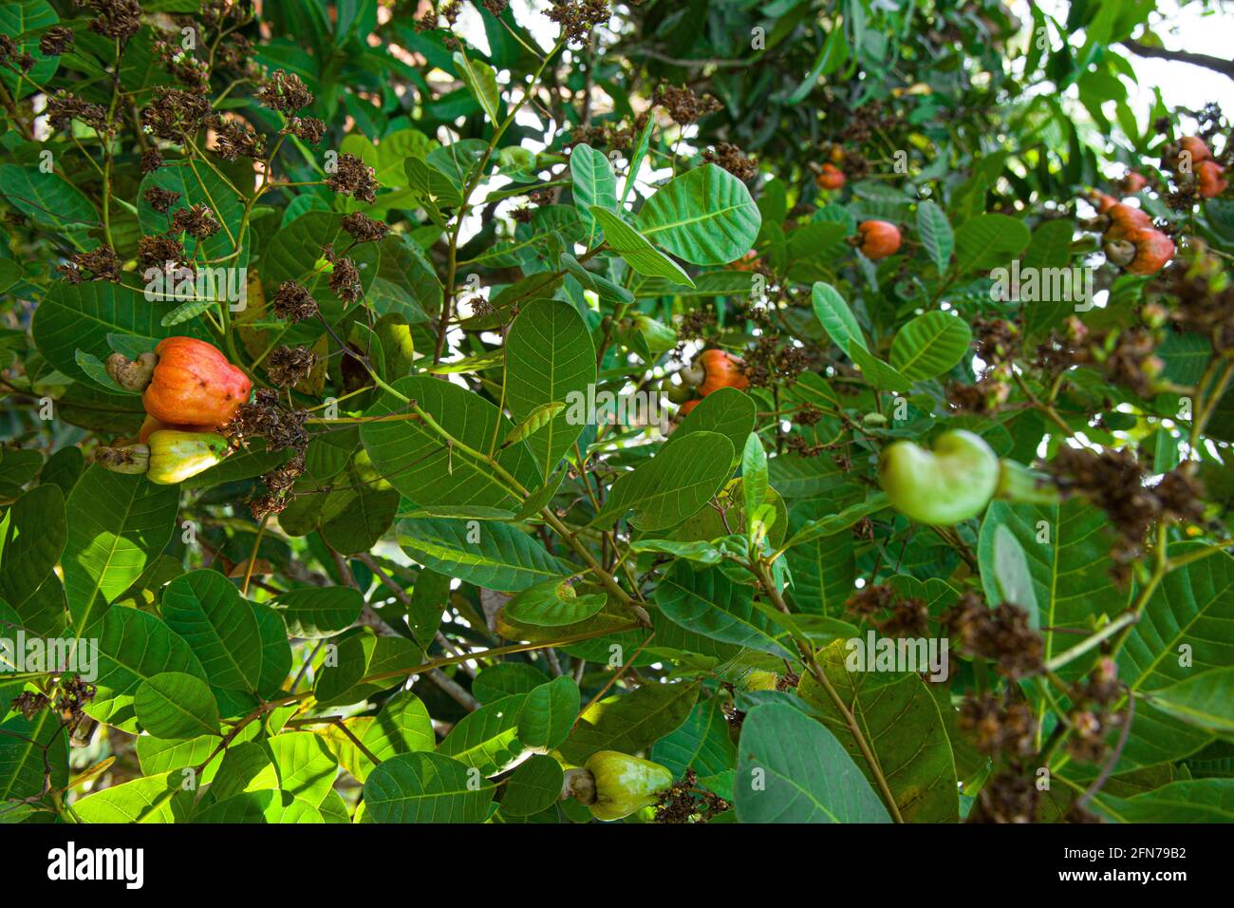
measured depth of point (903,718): 24.4 in
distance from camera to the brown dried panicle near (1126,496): 17.1 in
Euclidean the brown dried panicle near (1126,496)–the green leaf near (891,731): 9.1 in
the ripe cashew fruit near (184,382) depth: 26.4 in
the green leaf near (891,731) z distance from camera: 24.6 in
